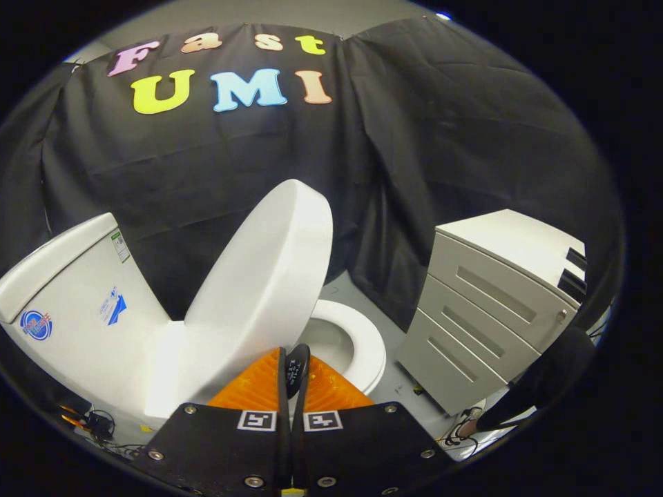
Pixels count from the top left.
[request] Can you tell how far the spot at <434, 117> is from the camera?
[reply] approx. 81.2 centimetres
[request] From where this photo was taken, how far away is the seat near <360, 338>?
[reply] approx. 39.0 centimetres
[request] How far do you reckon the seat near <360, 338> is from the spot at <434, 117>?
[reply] approx. 112.1 centimetres
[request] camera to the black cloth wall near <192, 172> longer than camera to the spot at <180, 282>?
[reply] nope
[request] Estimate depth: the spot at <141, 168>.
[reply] approx. 69.9 centimetres
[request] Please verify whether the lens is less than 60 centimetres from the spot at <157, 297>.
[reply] nope
